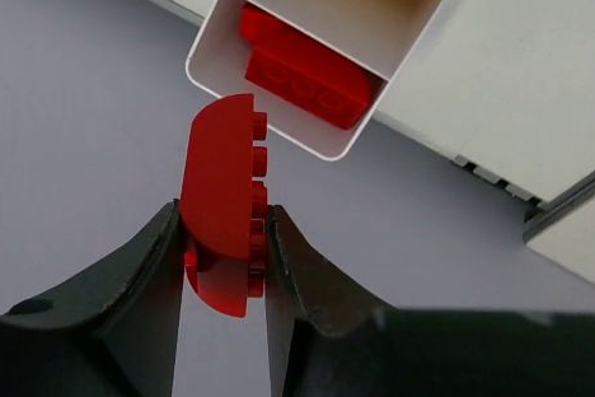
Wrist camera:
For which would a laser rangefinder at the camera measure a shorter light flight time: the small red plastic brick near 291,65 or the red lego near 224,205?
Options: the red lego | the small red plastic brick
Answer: the red lego
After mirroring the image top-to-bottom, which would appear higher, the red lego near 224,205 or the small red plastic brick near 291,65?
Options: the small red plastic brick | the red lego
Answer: the red lego
